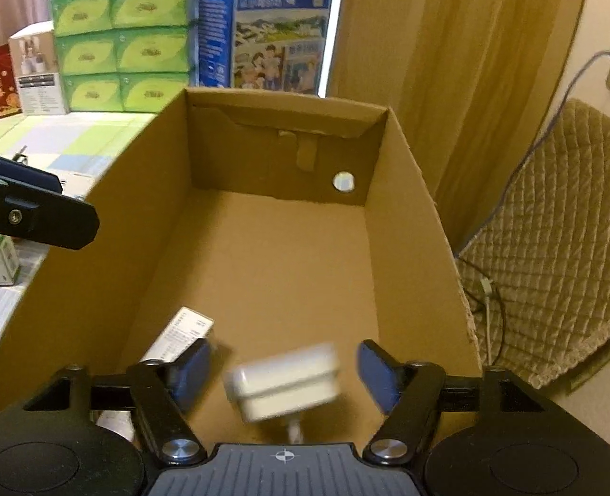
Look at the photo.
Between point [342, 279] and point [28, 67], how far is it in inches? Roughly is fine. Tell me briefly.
Around 27 inches.
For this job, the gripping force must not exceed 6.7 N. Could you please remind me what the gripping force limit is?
The limit is 6.7 N.
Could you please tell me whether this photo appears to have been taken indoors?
Yes, it appears to have been taken indoors.
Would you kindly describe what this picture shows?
A black gripper is positioned over an open cardboard box holding a blurry white object and a small white box, with green packages on a table behind and a quilted cover to the right.
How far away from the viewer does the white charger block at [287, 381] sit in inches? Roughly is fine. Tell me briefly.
It's about 5 inches away.
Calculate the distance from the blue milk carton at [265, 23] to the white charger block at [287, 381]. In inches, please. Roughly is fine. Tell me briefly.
I'd say 21 inches.
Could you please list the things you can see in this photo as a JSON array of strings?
["open cardboard box", "black gripper", "blurry white object", "small white box", "stacked green packages", "blue box with a printed picture", "checked tablecloth", "quilted fabric cover", "dark cable", "wooden panel"]
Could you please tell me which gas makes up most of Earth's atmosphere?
Nitrogen makes up most of Earth's atmosphere.
